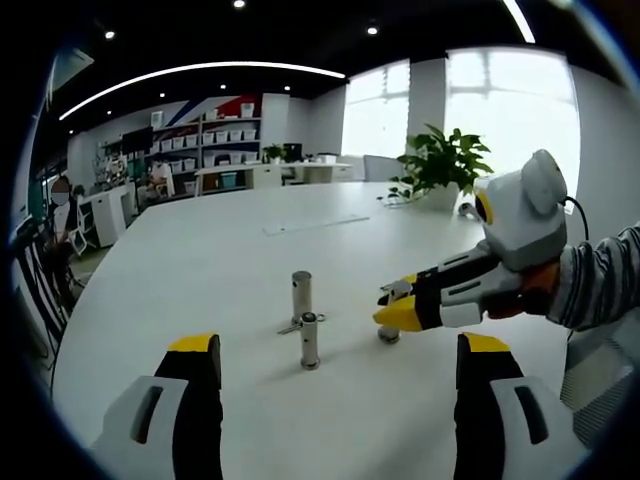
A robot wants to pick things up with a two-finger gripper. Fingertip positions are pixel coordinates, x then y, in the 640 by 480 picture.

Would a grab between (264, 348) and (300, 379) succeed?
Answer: No

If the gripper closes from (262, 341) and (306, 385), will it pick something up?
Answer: No

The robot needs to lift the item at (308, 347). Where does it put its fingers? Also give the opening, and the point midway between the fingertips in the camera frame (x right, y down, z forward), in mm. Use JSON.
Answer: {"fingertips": [[288, 343], [330, 343]], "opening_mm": 35, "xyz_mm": [-20, 82, 162]}

